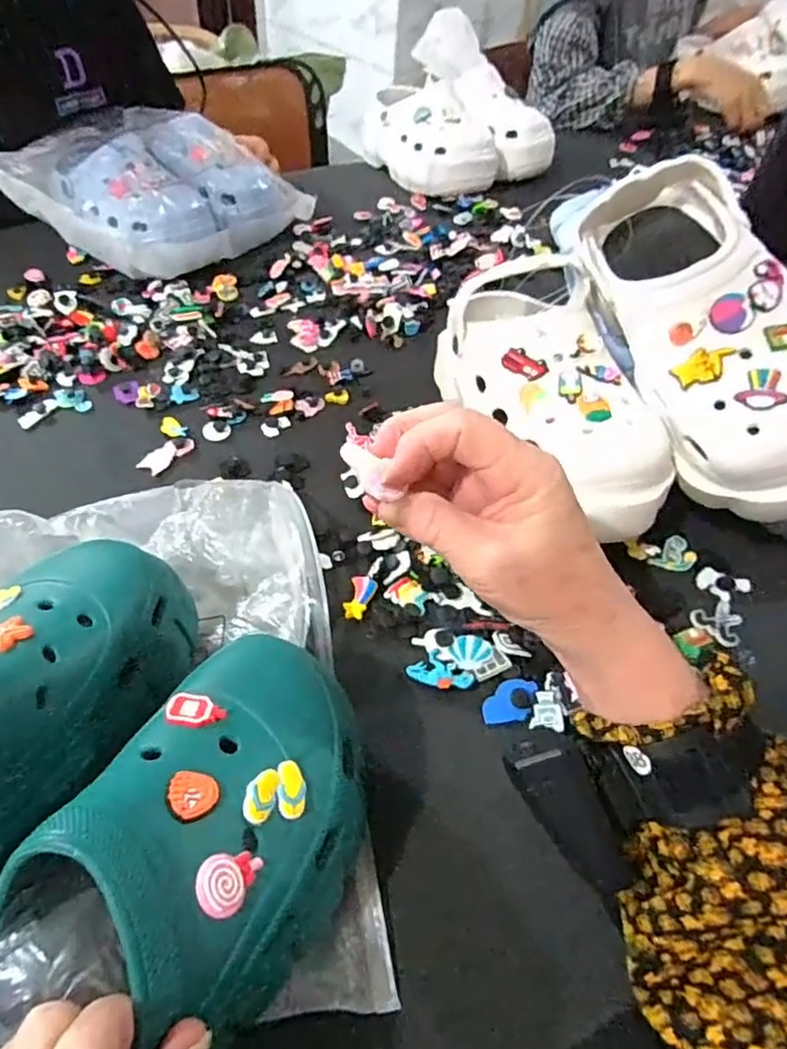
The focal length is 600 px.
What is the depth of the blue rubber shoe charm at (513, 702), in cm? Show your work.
Opposite edges: (483, 702), (536, 702)
Physical span ≈ 3.2 cm
Span in the image = 536 − 483 = 53 px
Depth = focal length × physical span / span in the image = 600 × 3.2 / 53 = 36.2 cm
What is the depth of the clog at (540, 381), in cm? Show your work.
Opposite edges: (483, 270), (626, 541)
Physical span ≈ 22.7 cm
Span in the image = √((626 − 483)² + (541 − 270)²) = 306 px
Depth = focal length × physical span / span in the image = 600 × 22.7 / 306 = 44.5 cm
